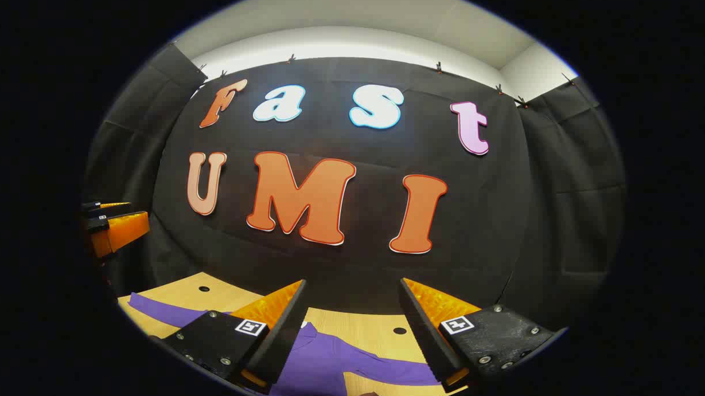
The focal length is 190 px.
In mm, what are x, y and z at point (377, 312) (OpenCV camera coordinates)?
(107, 554, 643)

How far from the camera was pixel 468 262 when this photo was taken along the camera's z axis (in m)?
0.600

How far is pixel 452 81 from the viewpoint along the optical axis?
62.2 centimetres

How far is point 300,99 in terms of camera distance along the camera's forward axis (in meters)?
0.637

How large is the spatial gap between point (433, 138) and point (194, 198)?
1.033m

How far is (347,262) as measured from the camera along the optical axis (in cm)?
61.3

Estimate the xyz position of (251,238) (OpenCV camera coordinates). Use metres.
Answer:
(-0.387, 0.172, 0.618)

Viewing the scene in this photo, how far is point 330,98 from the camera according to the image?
2.066ft

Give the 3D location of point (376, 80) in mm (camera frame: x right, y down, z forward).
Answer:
(101, -570, 635)

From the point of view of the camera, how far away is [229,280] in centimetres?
63.8

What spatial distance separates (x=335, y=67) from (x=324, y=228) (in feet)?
2.597

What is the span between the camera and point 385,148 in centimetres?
60.3

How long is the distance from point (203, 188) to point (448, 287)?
114.8 centimetres

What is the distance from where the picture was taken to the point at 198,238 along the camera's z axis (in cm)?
61.8

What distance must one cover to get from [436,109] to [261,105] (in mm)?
734

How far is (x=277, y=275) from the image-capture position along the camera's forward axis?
62.8 cm

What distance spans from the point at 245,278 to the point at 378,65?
1239 mm

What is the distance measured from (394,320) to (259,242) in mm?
680
